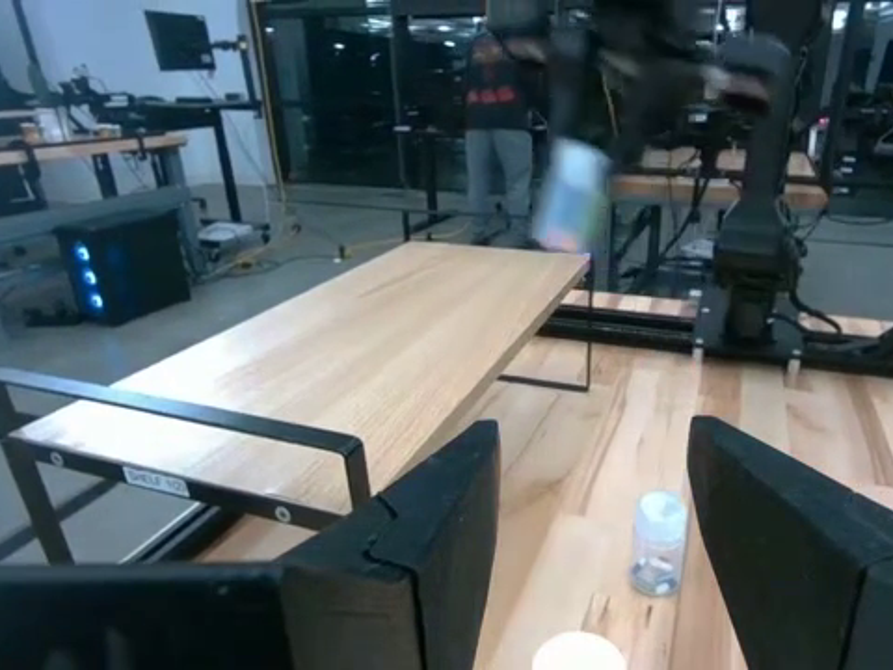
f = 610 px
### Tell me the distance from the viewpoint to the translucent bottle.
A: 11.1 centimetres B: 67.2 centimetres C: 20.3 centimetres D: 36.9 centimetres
D

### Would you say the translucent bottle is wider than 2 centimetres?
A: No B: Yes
B

